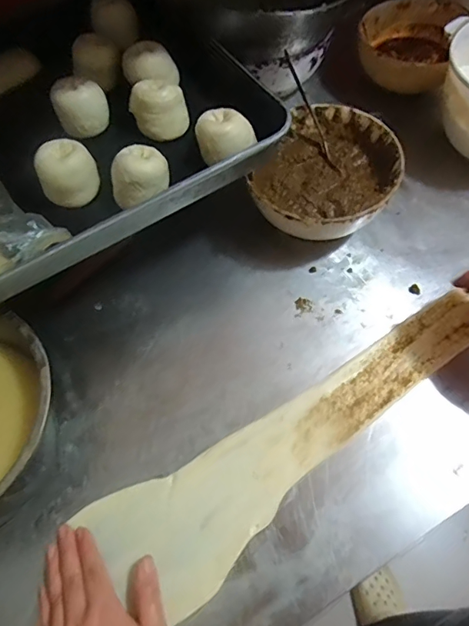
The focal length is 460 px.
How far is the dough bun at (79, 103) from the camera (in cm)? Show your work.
Edge pixels: (79, 77), (79, 139)
True size: about 6.9 cm
Size in pixels = 139 - 77 = 62 px
Depth = focal length * true size / size in pixels = 460 * 6.9 / 62 = 51.2 cm
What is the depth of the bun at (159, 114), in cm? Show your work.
Edge pixels: (159, 80), (160, 142)
True size: about 6.8 cm
Size in pixels = sqrt((160 - 159)^2 + (142 - 80)^2) = 62 px
Depth = focal length * true size / size in pixels = 460 * 6.8 / 62 = 50.5 cm
